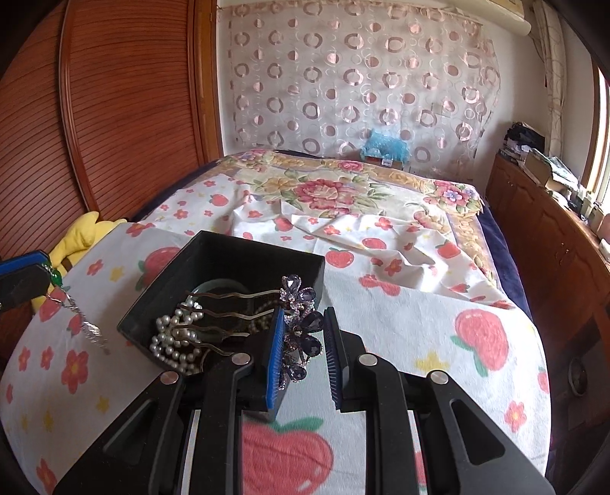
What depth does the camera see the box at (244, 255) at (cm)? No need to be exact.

21

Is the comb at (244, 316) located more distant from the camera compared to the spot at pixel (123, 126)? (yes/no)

no

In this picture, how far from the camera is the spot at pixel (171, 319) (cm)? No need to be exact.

17

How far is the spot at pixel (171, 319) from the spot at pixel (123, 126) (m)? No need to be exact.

0.93

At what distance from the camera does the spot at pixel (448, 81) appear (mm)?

1128

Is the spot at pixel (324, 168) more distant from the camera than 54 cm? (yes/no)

yes

